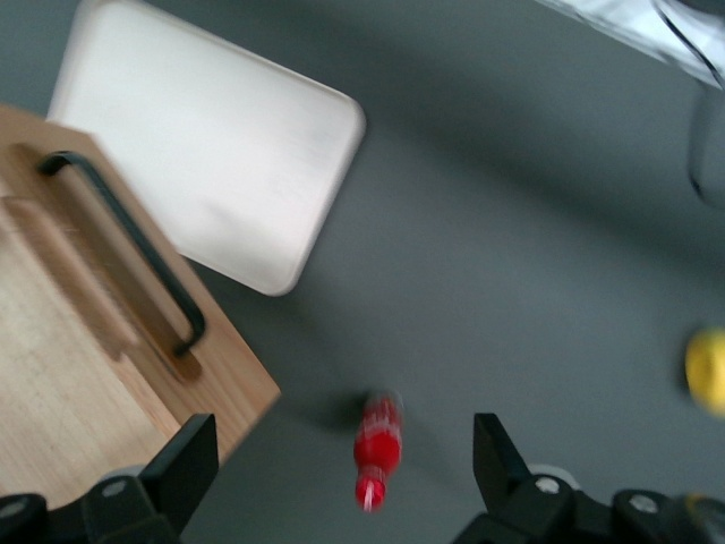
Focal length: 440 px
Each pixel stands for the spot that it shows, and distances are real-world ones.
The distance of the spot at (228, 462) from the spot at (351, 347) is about 25.0 cm.
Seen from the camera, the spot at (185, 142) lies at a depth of 56.2 cm.
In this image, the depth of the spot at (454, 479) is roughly 58.6 cm.
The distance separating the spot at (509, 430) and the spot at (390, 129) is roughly 41.5 cm.
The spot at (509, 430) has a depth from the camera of 57.0 cm.
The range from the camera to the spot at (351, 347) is 57.7 cm.
